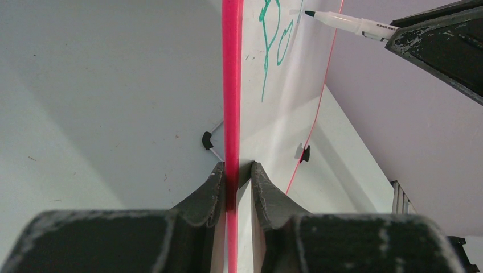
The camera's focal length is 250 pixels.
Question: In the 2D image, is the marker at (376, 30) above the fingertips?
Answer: Yes.

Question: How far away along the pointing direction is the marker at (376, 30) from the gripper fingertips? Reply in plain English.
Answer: About 2.9 inches along the axis.

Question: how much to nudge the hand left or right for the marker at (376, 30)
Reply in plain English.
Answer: 3.5 inches right or so.

